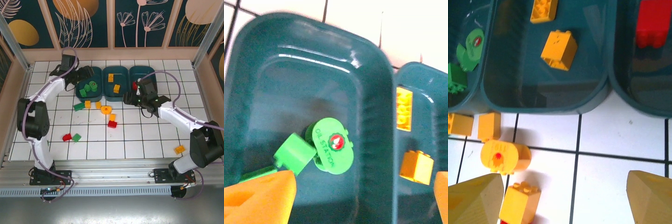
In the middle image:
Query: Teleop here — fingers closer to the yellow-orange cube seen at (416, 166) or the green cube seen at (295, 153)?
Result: The green cube.
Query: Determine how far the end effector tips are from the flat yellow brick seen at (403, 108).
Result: Approx. 0.204 m.
